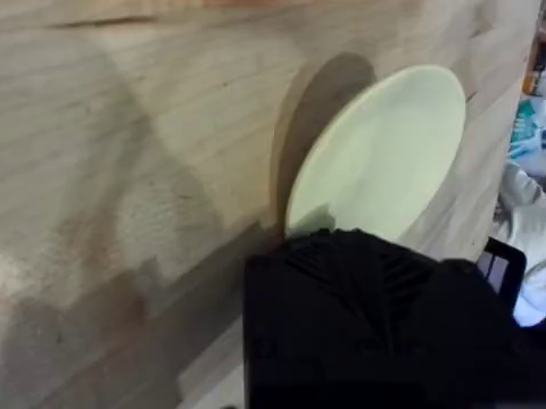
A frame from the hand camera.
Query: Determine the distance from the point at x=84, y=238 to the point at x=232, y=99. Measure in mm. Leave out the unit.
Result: 68
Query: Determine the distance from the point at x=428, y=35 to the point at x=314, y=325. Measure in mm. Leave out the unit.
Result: 232
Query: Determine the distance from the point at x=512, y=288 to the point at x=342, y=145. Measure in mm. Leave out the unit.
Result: 1191
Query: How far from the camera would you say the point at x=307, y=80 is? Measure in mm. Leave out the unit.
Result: 179
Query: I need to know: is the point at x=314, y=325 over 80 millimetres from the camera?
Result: Yep
